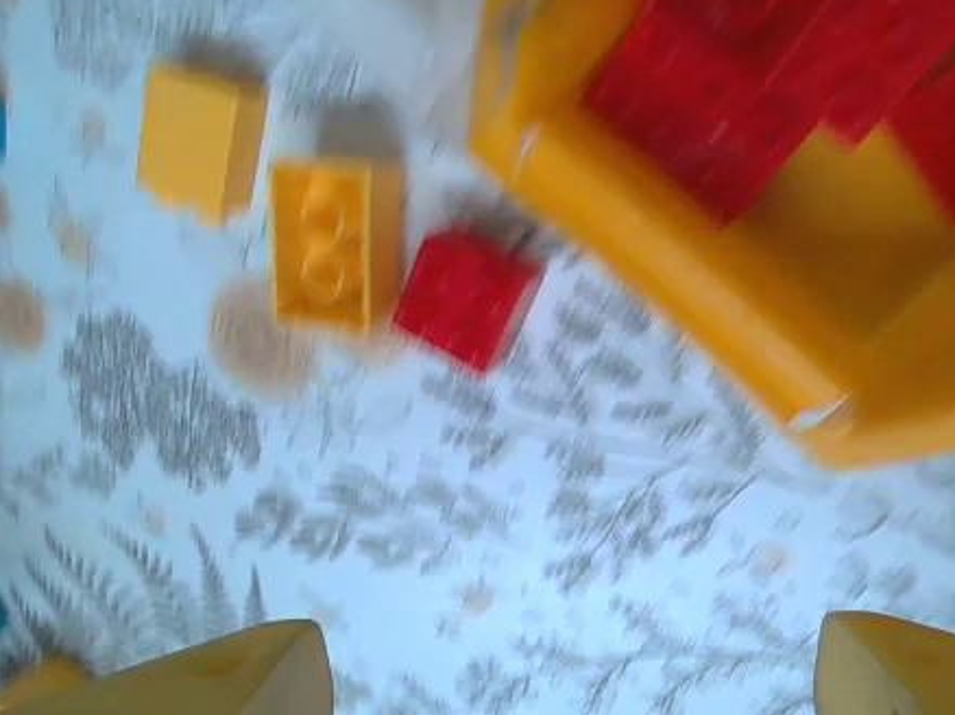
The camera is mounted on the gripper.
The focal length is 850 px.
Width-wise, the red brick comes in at thirty-three millimetres.
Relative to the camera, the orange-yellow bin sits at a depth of one hundred ninety-one millimetres.
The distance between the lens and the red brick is two hundred thirty-four millimetres.
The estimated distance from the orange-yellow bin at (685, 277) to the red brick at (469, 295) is sixty-eight millimetres.
